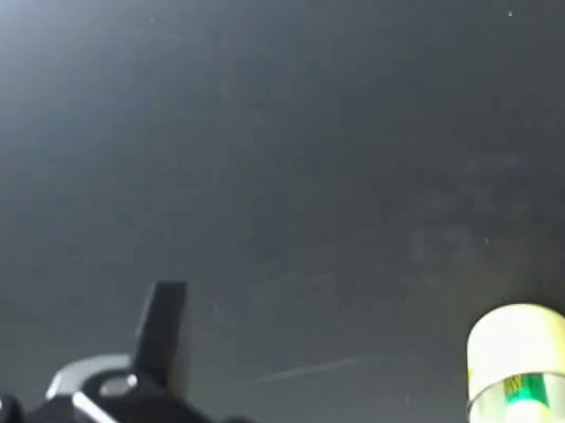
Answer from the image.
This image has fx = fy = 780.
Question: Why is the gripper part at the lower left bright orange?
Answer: It isn't orange; it's mostly black.

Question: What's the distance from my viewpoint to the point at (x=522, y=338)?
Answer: ~58.1 centimeters

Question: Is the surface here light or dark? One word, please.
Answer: Dark

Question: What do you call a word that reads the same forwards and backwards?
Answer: A word that reads the same both ways is called a palindrome.

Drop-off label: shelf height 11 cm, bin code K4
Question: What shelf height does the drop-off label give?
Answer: The label gives a shelf height of 11 cm.

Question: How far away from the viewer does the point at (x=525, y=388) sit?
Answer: ~55.8 centimeters

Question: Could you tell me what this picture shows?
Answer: A mostly bare surface is seen from above, with part of a black gripper at the lower left and a pale yellow-capped cylindrical object at the lower right.

